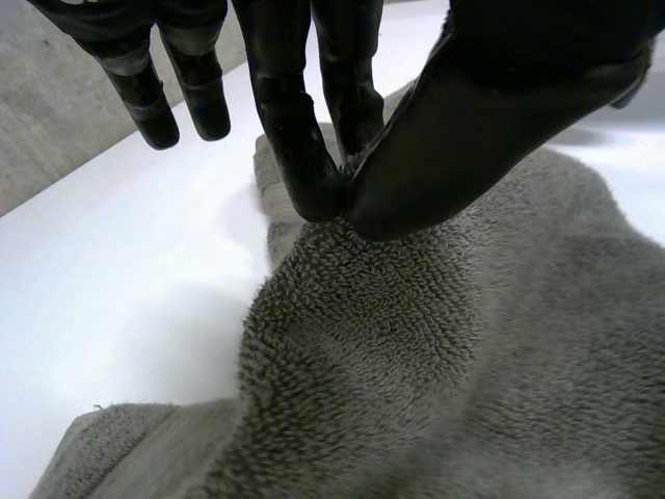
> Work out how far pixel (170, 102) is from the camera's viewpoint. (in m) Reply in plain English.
Relative to the camera, pixel (170, 102) sits at a depth of 0.692 metres.
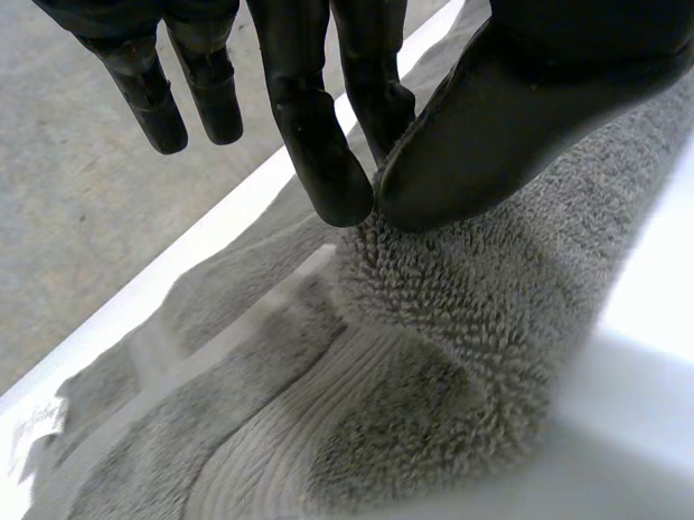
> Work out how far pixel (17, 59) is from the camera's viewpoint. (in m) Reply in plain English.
Relative to the camera, pixel (17, 59) sits at a depth of 0.524 metres.
